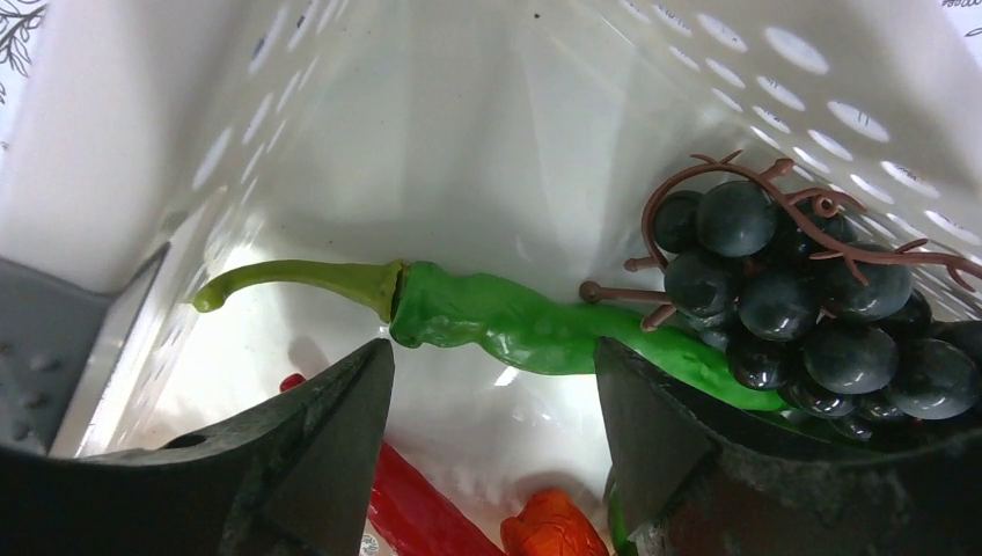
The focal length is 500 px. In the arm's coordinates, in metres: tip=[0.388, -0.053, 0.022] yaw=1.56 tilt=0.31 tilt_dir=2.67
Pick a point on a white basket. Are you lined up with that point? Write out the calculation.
White basket: at (459, 133)
Where the gripper would land: (493, 345)
Gap right in the image: about -0.007 m
Gap up in the image: about 0.059 m
Image right, in the arm's axes = (cos(yaw), sin(yaw)) = (cos(1.56), sin(1.56)) = (0.011, 1.000)
Image up, in the arm's axes = (-sin(yaw), cos(yaw)) = (-1.000, 0.011)
Move = gap right * image right + gap up * image up = -0.007 * (0.011, 1.000) + 0.059 * (-1.000, 0.011) = (-0.059, -0.006) m
New position = tip + move = (0.388, -0.053) + (-0.059, -0.006) = (0.329, -0.059) m
Length of the move = sqrt((-0.059)^2 + (-0.006)^2) = 0.059 m
Lined up (within 0.02 m)? 0.059 >= 0.02, so no
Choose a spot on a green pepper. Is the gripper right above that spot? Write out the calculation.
Green pepper: at (445, 309)
Where the gripper would land: (493, 345)
Gap right in the image: about -0.013 m
Gap up in the image: about 0.019 m
Image right, in the arm's axes = (cos(yaw), sin(yaw)) = (cos(1.56), sin(1.56)) = (0.011, 1.000)
Image up, in the arm's axes = (-sin(yaw), cos(yaw)) = (-1.000, 0.011)
Move = gap right * image right + gap up * image up = -0.013 * (0.011, 1.000) + 0.019 * (-1.000, 0.011) = (-0.019, -0.013) m
New position = tip + move = (0.388, -0.053) + (-0.019, -0.013) = (0.369, -0.066) m
Length of the move = sqrt((-0.019)^2 + (-0.013)^2) = 0.023 m
Lined up (within 0.02 m)? 0.023 >= 0.02, so no
